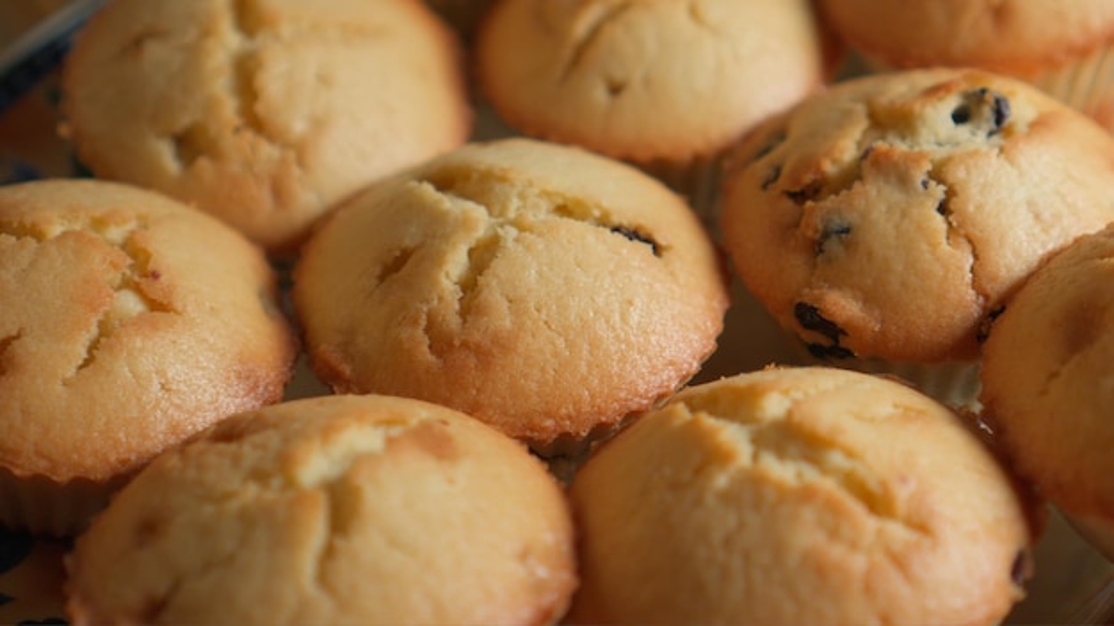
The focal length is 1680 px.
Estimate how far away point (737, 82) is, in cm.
31.6
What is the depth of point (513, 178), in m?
0.284
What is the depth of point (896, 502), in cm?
23.1
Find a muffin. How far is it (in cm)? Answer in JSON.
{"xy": [513, 292], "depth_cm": 26.8}
